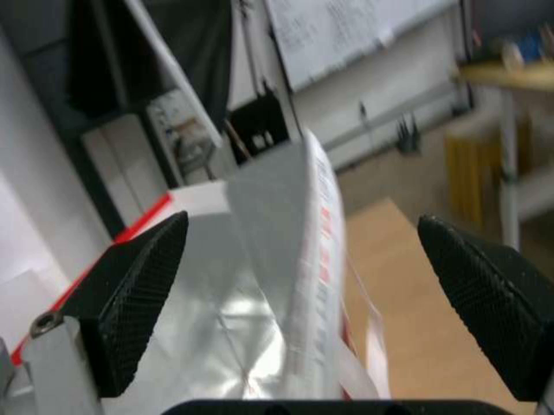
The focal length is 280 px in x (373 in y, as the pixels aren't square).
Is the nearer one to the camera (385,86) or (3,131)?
(3,131)

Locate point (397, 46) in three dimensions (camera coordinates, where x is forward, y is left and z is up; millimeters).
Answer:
(2517, -1091, 1136)

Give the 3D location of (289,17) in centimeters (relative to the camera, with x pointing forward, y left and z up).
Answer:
(210.7, -9.4, 111.7)

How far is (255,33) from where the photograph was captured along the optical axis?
7.649 feet

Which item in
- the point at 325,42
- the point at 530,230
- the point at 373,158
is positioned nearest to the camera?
the point at 530,230

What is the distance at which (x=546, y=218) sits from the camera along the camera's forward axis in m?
1.371

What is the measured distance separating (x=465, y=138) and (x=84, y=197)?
5.678 feet

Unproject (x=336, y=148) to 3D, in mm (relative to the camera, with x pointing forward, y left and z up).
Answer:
(2788, -591, 472)

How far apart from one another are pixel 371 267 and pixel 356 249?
65 mm

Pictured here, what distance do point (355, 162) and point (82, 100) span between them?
233.0cm

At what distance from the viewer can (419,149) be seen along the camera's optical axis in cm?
238.5

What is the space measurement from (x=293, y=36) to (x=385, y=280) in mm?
1989

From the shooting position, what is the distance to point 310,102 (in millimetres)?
2635

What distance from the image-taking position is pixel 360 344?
44.9cm

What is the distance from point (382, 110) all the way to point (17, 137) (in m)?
2.683

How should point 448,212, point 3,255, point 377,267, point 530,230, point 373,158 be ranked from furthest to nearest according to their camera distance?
point 373,158 → point 448,212 → point 530,230 → point 3,255 → point 377,267

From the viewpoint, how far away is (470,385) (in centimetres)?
33.7

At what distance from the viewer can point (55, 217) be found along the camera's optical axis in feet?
2.447

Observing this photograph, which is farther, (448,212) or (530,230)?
(448,212)

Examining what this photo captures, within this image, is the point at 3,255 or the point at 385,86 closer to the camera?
the point at 3,255

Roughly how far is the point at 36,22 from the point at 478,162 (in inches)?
71.98

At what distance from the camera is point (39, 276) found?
0.679 meters

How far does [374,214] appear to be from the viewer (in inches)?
26.48
